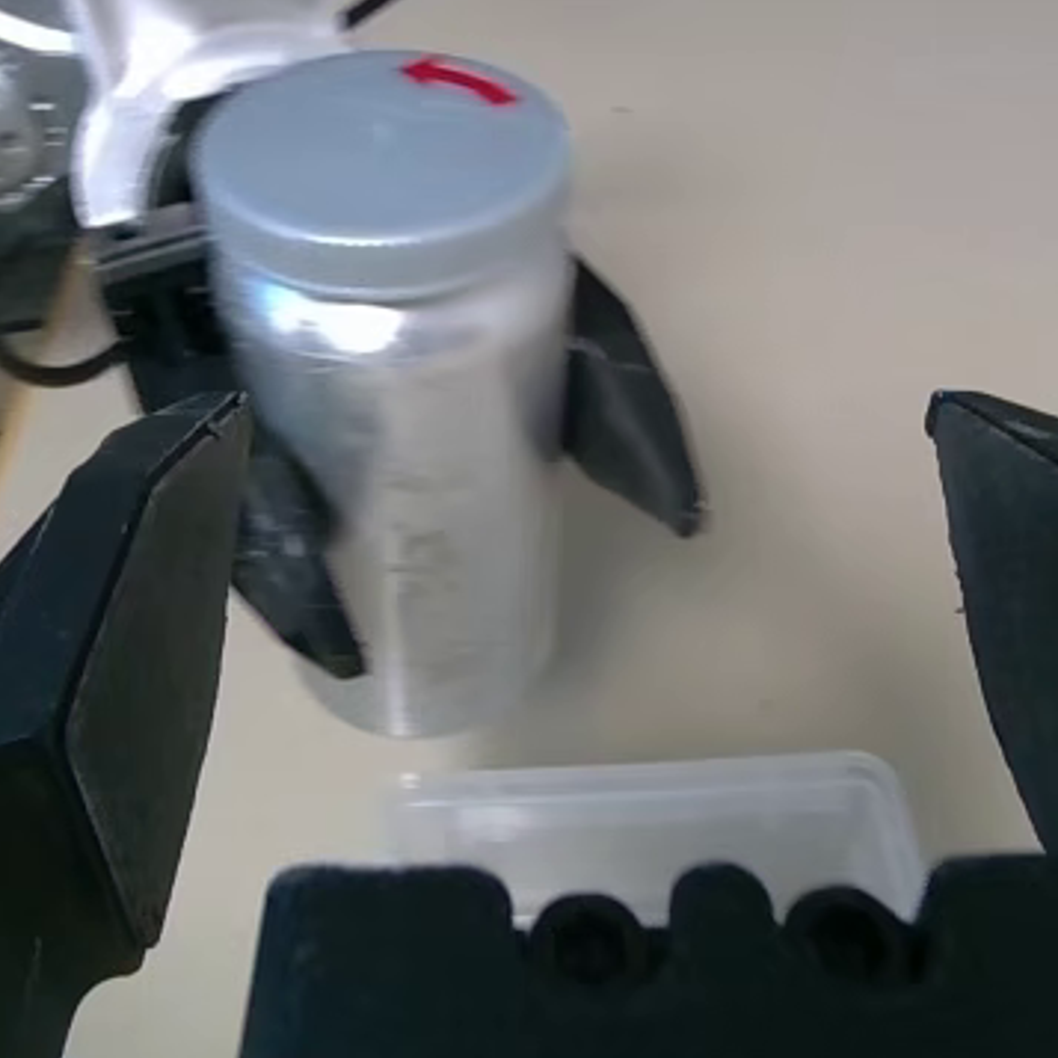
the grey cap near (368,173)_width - 4.9 centimeters
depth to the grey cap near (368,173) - 15.0 centimeters
